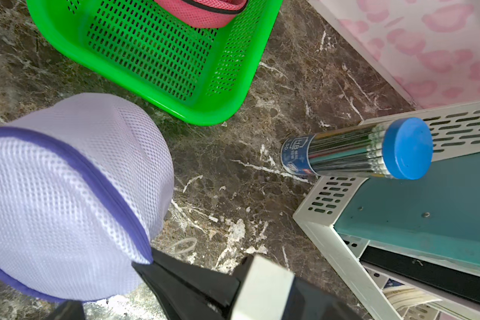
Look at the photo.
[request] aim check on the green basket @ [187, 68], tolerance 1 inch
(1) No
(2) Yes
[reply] 1
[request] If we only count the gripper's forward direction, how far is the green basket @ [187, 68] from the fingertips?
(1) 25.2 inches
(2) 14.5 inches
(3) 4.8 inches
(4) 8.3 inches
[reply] 2
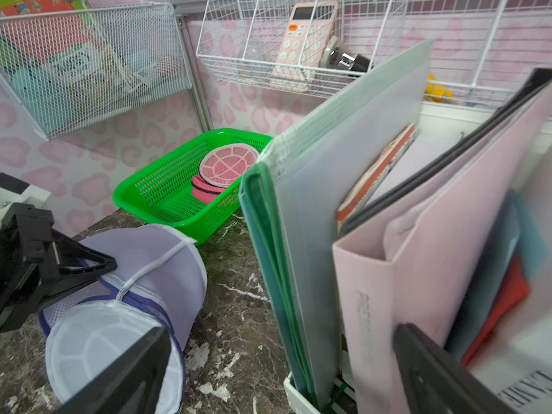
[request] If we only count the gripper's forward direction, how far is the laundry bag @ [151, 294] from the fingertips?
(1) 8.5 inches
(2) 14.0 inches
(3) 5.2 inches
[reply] 3
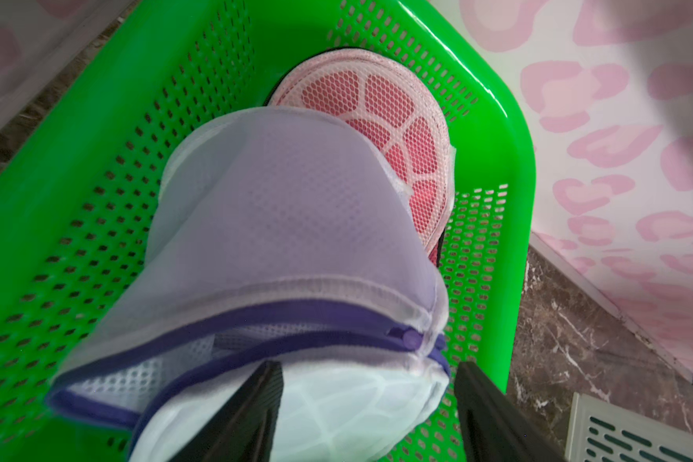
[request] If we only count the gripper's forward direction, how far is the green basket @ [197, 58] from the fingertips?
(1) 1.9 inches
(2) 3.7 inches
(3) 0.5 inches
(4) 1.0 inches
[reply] 2
